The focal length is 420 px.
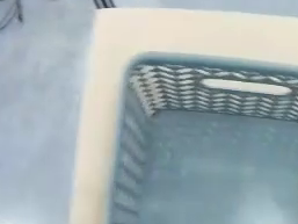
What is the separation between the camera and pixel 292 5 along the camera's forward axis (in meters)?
1.468

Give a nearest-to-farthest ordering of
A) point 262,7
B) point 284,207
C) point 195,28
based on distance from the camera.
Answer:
1. point 284,207
2. point 195,28
3. point 262,7

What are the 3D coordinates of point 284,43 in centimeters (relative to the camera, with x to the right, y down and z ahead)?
(16.4, -8.7, 49.3)

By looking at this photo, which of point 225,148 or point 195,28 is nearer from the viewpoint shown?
point 225,148

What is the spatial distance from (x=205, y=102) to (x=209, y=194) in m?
0.099

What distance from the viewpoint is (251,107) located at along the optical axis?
44.4cm

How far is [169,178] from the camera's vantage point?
1.493ft

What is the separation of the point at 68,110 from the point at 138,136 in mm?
1060

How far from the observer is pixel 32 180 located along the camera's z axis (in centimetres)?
138.7

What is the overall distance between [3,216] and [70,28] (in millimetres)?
719

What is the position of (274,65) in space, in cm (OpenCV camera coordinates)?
(10.8, -4.2, 35.4)

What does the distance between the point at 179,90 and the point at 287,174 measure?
0.152 m

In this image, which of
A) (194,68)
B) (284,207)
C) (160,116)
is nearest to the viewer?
(194,68)

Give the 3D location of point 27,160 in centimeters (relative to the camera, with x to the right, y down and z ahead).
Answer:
(-42.5, 16.0, 141.2)

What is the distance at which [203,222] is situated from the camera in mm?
437

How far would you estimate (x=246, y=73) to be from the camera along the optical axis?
0.370 m

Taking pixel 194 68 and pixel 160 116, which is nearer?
pixel 194 68

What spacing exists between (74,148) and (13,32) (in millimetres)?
548

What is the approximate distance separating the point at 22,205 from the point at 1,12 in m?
0.786

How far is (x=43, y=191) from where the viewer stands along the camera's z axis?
1.371m

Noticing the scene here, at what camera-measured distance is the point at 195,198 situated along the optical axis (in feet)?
1.461

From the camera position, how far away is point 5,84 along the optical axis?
1.516 metres

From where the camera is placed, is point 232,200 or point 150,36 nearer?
point 232,200
